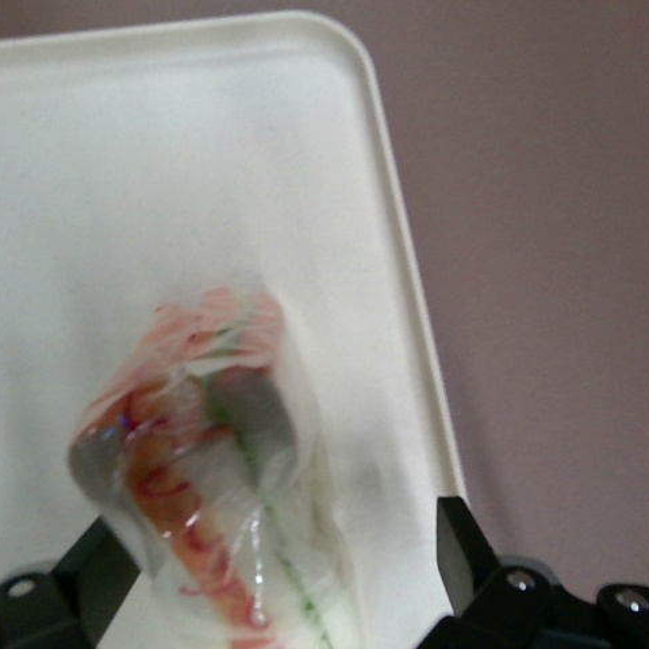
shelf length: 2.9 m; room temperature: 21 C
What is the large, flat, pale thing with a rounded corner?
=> A tray
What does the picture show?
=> A clear plastic package with red, orange, green and grey colouring lies on a pale tray, with black gripper jaws at the bottom edge.
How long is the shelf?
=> 2.9 m
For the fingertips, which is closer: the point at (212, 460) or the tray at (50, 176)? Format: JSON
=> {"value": "point at (212, 460)"}
